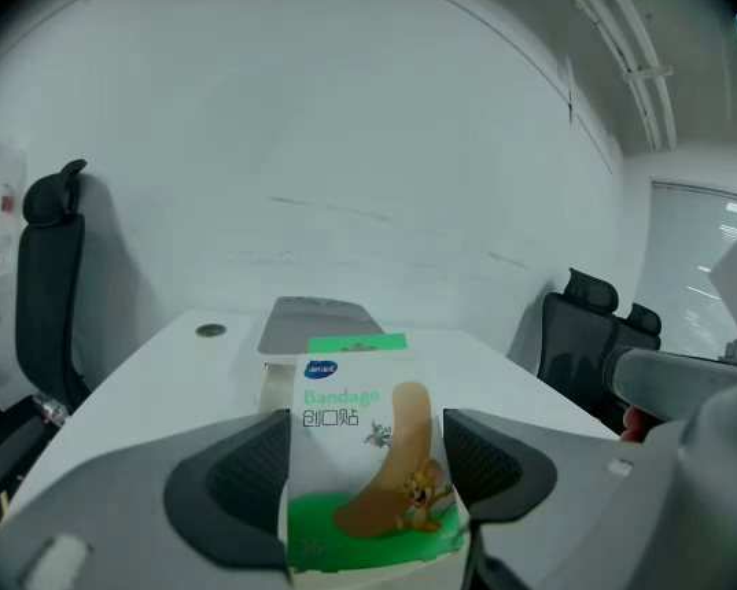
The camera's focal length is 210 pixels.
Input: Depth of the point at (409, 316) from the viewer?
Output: It's about 0.661 m away.
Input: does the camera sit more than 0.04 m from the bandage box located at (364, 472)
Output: yes
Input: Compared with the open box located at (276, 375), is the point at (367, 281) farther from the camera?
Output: yes
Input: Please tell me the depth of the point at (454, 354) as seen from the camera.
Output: About 0.509 m.
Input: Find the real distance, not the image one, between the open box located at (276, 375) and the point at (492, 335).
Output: Somewhere around 0.880 m.
